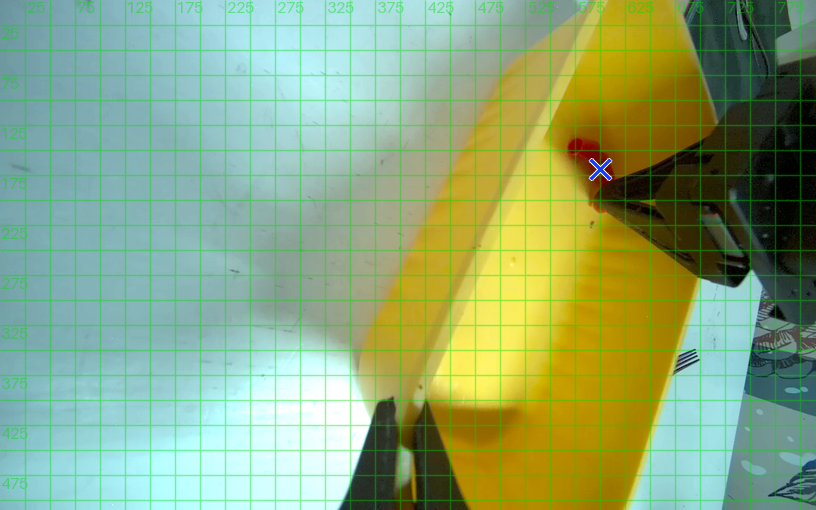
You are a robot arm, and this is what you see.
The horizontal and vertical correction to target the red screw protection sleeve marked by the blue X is 13.9 centimeters to the right and 4.4 centimeters up.
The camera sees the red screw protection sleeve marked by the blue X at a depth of 20.1 centimeters.
